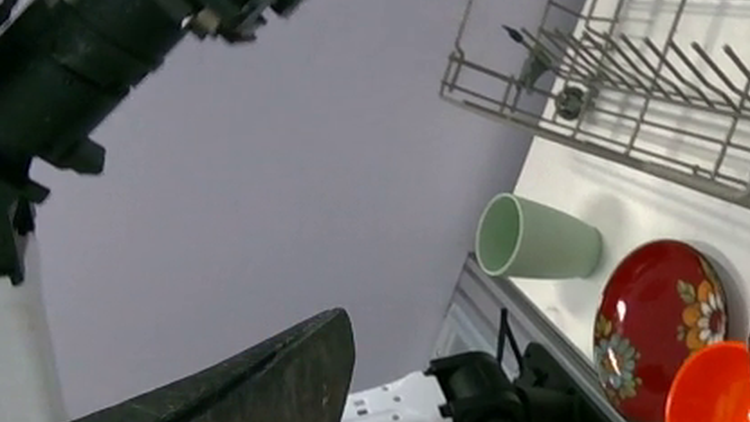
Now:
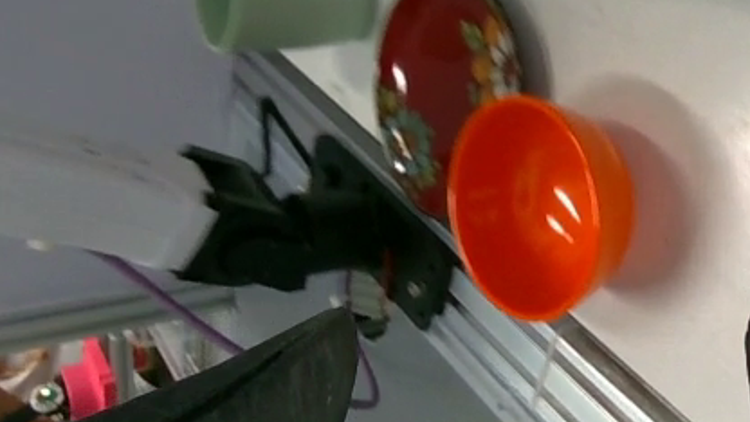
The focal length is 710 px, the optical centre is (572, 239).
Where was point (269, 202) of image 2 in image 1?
[512, 391]
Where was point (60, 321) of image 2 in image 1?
out of view
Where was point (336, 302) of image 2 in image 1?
out of view
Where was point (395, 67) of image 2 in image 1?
[619, 304]
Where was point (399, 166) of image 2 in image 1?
[607, 378]
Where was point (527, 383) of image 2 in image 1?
out of view
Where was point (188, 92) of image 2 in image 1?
[423, 294]
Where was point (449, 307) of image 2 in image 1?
out of view
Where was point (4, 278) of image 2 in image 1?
hidden
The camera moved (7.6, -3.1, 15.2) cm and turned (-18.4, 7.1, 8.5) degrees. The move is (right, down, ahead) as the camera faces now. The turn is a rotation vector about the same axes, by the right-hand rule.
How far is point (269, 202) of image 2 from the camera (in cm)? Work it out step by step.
Same point in image 1: (512, 391)
Lens distortion: small
Corrected for the turn = (512, 391) rotated by (18.4, -7.1, -8.5) degrees = (430, 175)
Shift in x = 430 − 269 = 161 px
Pixels from centre = 430 − 572 = -142 px
Depth = (focal length × move right − pixels from centre × move ahead) / shift = (710 × 7.6 − (-142) × 15.2) / 161 = (5396 − (-2158.4)) / 161 = 7554.4 / 161 = 46.9 cm
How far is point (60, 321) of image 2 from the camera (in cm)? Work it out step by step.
Same point in image 1: out of view, so can't triangulate
Depth ≈ 68.7 cm
